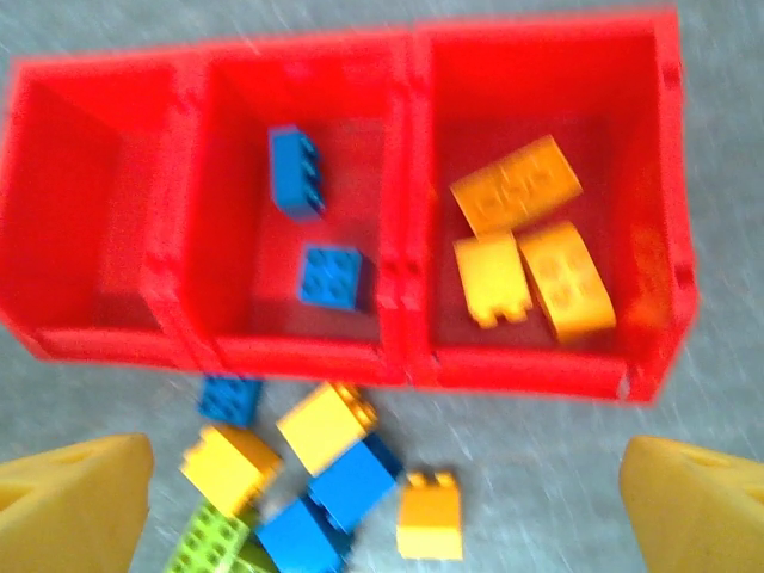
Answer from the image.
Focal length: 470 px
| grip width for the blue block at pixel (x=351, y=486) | 29 mm |
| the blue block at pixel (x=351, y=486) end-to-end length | 47 mm |
